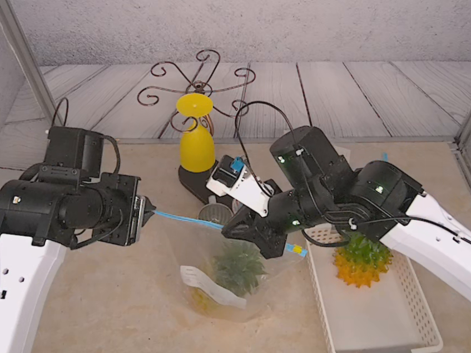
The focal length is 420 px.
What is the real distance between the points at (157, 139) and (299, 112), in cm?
43.4
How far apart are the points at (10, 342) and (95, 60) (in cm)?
82.6
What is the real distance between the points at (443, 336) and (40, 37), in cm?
109.6
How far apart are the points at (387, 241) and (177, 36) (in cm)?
76.0
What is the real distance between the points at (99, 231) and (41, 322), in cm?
22.5
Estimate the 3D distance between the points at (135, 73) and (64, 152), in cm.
64.3
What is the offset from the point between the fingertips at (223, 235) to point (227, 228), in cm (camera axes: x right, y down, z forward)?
0.8, -1.4, -2.1
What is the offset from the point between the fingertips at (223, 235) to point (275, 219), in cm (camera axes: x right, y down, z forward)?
7.4, -3.3, -8.1
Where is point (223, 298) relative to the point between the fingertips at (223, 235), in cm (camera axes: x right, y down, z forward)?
-0.4, 13.0, 10.6
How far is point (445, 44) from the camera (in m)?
1.040
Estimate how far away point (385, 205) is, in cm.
45.8
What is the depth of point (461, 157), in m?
1.237
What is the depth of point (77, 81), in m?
1.117
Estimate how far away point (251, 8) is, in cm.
96.9
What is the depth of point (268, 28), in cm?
101.1
